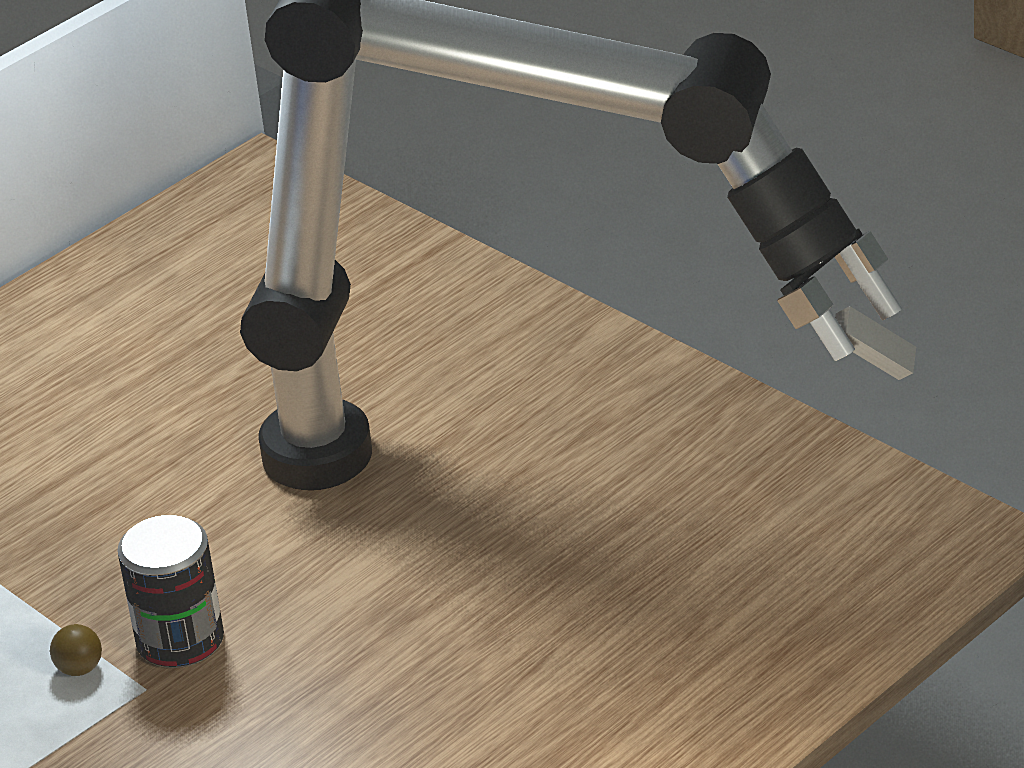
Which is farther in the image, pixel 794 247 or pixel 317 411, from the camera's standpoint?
pixel 317 411

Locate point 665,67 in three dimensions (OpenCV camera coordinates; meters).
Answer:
(0.124, -0.255, 2.624)

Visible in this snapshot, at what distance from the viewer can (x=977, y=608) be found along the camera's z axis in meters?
2.680

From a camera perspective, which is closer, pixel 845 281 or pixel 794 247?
pixel 794 247

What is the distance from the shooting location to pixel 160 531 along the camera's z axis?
266.8cm

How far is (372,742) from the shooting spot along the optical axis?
102.73 inches

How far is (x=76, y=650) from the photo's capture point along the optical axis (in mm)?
2671

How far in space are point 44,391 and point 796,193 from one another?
2.580ft

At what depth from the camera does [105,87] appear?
3.172 meters

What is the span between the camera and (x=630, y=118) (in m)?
4.592

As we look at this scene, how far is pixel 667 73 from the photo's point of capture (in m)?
2.621

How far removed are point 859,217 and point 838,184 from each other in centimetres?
8.4

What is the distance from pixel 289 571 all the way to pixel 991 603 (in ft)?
1.952

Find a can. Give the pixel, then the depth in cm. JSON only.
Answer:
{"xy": [171, 591], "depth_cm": 264.3}

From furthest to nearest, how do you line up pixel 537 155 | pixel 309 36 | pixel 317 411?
pixel 537 155 > pixel 317 411 > pixel 309 36

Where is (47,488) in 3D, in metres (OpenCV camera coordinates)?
(-0.414, 0.093, 2.903)

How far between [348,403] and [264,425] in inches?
3.07

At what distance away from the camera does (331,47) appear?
8.462 ft
